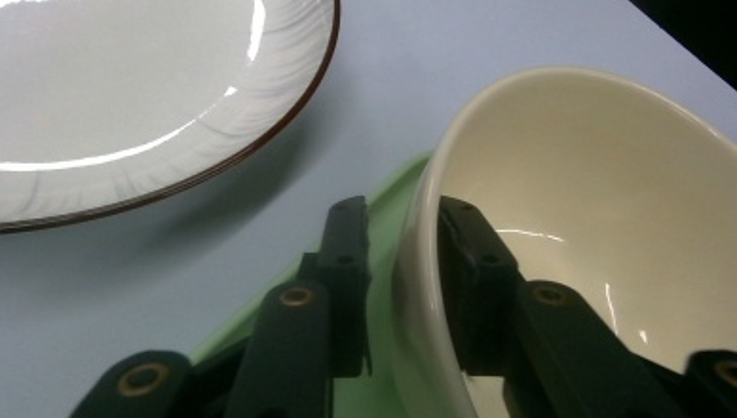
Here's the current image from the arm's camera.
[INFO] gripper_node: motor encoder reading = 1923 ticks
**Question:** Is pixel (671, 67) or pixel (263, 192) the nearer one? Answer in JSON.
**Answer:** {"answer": "pixel (263, 192)"}

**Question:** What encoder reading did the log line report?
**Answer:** The log line reported an encoder reading of 1923 ticks.

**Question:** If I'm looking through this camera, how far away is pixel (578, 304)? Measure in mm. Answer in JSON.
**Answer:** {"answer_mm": 64}

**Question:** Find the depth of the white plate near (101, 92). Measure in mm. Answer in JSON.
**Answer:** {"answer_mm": 128}

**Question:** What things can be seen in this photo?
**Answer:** A plate, a cream bowl, a green object under it, and black gripper fingers

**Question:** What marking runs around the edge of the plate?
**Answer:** A thin brown rim

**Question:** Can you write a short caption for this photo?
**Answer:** A robot gripper holds the side of a cream bowl on a pale table.

